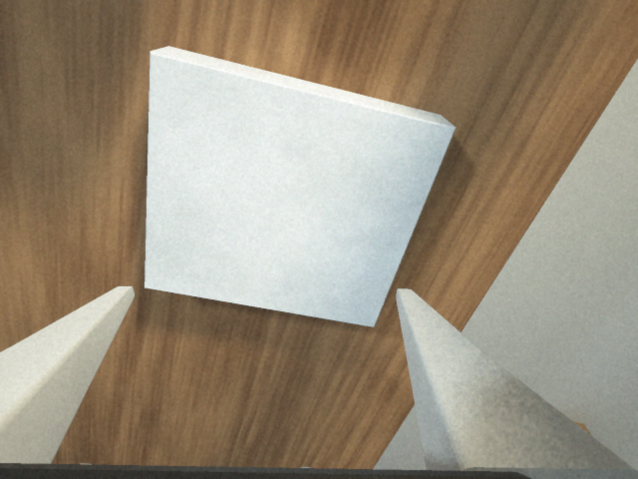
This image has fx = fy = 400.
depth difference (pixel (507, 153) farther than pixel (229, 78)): 0.05 m
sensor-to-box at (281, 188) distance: 0.21 m
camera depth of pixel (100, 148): 0.22 m
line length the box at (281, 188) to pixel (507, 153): 0.13 m
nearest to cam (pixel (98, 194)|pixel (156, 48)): pixel (156, 48)
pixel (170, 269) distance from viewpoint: 0.23 m
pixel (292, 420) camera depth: 0.35 m
